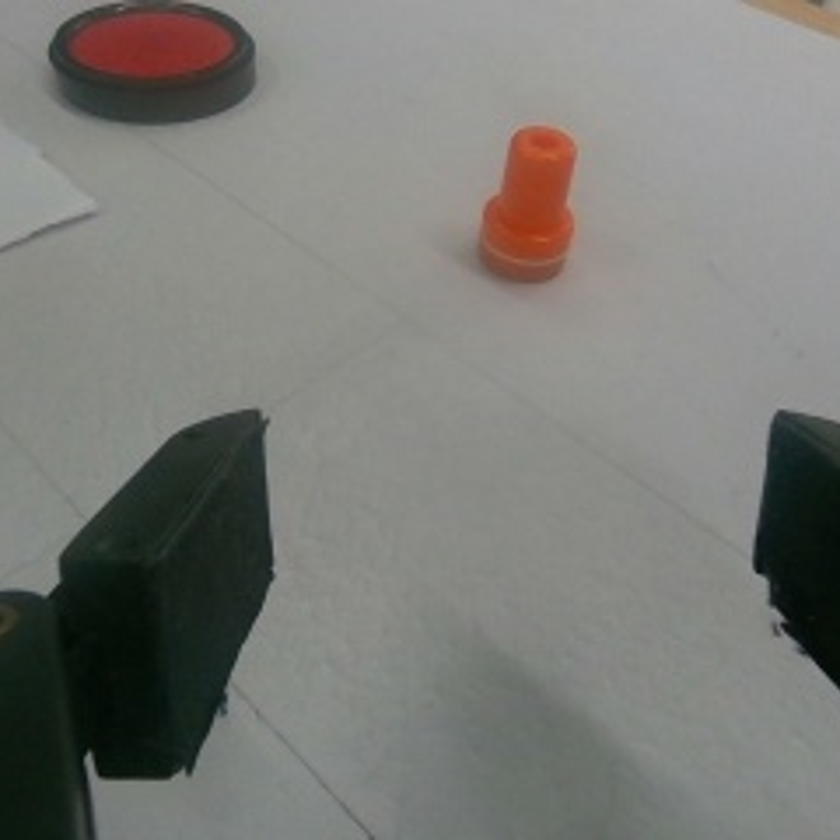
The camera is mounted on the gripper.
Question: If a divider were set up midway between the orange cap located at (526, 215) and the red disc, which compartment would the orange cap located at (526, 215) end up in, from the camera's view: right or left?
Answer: Right.

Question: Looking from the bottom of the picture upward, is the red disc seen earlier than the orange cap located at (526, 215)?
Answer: No.

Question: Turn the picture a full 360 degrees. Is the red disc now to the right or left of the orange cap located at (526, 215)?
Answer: Left.

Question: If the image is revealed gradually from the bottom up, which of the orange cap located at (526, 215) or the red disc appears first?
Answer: The orange cap.

